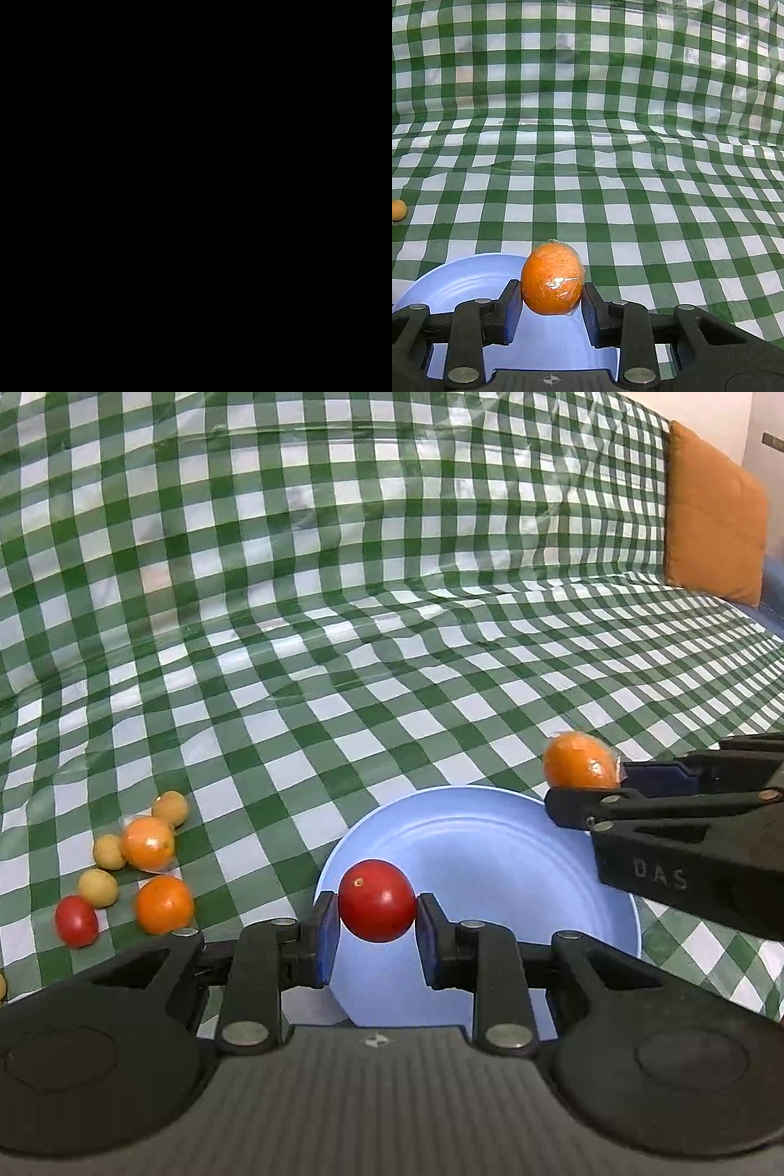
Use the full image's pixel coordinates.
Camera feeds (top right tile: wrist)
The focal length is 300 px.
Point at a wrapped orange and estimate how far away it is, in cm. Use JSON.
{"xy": [552, 284], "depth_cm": 13.6}
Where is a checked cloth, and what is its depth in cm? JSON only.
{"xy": [635, 174], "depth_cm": 42.5}
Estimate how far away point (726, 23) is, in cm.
42.5
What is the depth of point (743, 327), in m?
0.25
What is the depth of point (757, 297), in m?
0.28
